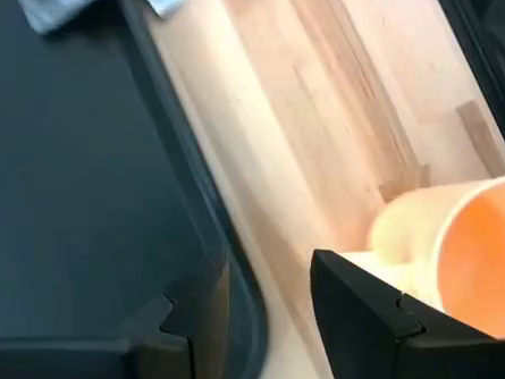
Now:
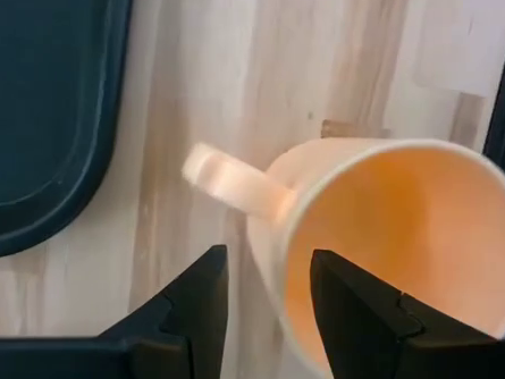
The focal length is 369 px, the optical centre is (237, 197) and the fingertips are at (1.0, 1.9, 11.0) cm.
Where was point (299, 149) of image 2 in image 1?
[386, 218]
